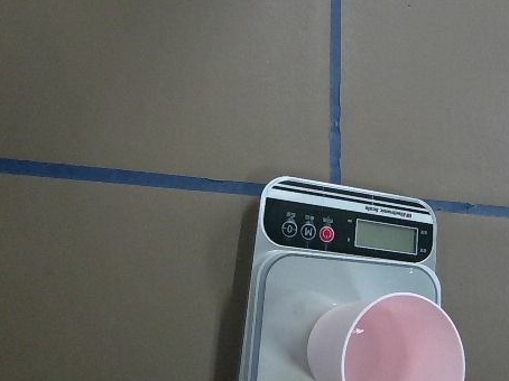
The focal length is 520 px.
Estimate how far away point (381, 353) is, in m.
0.35
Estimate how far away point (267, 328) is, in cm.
34.7
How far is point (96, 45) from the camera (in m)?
0.38
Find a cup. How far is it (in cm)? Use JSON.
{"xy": [385, 354], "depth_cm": 35.2}
